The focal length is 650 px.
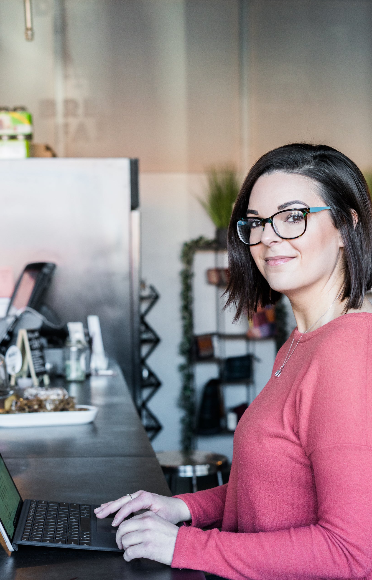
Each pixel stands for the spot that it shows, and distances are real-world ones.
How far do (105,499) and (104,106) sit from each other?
13.8ft

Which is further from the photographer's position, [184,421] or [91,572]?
[184,421]

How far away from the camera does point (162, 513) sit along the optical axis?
44.7 inches

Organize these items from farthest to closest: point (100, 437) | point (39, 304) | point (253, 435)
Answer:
point (39, 304)
point (100, 437)
point (253, 435)

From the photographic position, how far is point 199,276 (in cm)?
510

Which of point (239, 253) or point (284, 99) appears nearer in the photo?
point (239, 253)

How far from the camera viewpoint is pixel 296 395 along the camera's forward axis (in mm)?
1026

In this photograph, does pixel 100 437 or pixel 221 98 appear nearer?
pixel 100 437

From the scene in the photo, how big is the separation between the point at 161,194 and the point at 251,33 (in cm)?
140

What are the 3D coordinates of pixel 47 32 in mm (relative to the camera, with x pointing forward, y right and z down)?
(4908, -1029, -1919)

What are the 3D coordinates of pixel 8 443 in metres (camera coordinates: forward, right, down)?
(1.61, -0.44, 0.38)

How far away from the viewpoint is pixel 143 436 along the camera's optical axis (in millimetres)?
1687

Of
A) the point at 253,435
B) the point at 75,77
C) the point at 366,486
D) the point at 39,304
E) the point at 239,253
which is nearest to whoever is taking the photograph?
the point at 366,486

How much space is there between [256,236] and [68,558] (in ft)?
2.10

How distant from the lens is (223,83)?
5.07 meters

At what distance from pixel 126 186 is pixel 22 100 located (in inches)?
75.1

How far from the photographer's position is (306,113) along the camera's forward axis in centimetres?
512

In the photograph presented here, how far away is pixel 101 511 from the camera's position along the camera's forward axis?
1.07 metres

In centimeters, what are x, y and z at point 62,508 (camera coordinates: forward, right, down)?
(110, -21, 37)

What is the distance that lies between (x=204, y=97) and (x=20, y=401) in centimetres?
374

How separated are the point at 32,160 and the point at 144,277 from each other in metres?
1.84

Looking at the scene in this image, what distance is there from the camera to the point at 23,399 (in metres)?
1.89

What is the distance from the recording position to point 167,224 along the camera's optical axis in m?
5.11
